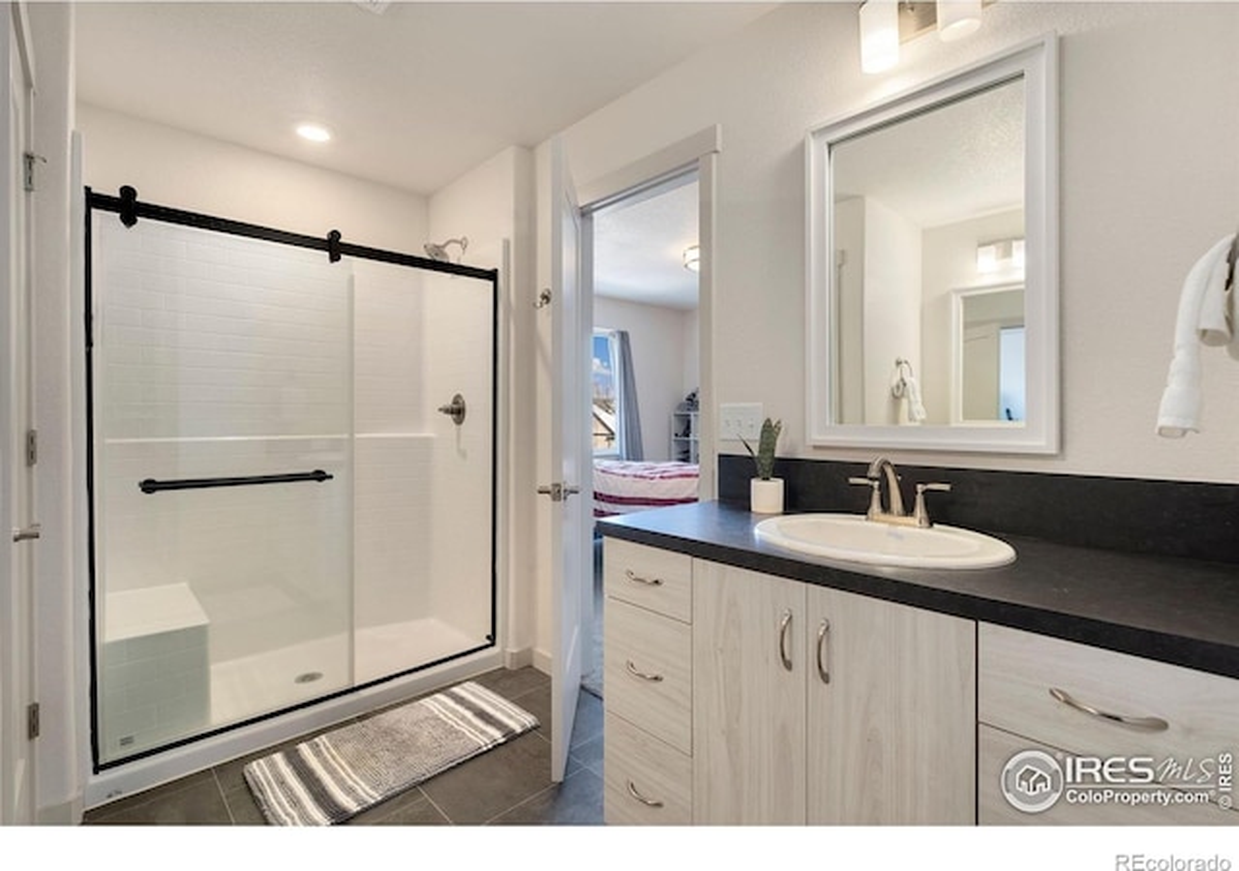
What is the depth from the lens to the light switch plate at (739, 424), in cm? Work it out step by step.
Edge pixels: (718, 416), (765, 416)
True size across the line of sight: about 15.4 cm
Size in pixels = 765 - 718 = 47 px
Focal length: about 560 px
Distance = focal length * true size / size in pixels = 560 * 15.4 / 47 = 183.5 cm
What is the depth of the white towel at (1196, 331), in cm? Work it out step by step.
Edge pixels: (1226, 236), (1188, 433)
True size across the line of sight: about 30.8 cm
Size in pixels = sqrt((1226 - 1188)^2 + (433 - 236)^2) = 201 px
Distance = focal length * true size / size in pixels = 560 * 30.8 / 201 = 85.8 cm
